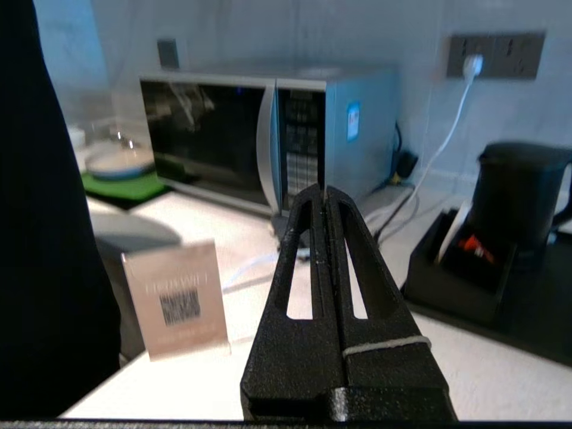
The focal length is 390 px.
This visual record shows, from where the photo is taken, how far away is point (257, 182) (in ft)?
2.524

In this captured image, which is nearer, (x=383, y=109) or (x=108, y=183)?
(x=383, y=109)

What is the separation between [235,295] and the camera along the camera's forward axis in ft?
1.934

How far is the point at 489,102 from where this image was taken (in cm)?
80.5

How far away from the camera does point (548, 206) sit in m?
0.584

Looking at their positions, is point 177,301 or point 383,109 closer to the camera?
point 177,301

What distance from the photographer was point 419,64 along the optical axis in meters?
0.850

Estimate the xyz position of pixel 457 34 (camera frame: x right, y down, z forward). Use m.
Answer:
(0.353, -0.369, 0.788)

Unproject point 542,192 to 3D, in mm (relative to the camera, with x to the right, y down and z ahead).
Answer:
(383, -32, 568)

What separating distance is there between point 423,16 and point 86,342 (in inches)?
34.19

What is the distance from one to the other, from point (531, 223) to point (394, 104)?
1.307 feet

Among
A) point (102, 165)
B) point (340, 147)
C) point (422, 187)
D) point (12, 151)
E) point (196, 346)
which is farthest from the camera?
point (102, 165)

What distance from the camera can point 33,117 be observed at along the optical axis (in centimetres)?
43.6

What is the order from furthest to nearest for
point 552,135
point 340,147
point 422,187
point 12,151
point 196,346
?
1. point 422,187
2. point 552,135
3. point 340,147
4. point 196,346
5. point 12,151

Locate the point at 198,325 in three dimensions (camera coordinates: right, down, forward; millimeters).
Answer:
(-107, 138, 478)

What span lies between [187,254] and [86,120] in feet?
4.444

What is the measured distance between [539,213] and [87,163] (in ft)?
3.508

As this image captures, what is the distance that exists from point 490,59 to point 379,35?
0.241 m

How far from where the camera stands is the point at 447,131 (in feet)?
2.858

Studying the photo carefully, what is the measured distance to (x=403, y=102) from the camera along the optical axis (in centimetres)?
89.8

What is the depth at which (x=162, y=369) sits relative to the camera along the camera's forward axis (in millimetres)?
467

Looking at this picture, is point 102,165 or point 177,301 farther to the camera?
point 102,165

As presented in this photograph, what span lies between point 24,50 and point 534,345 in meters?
0.681
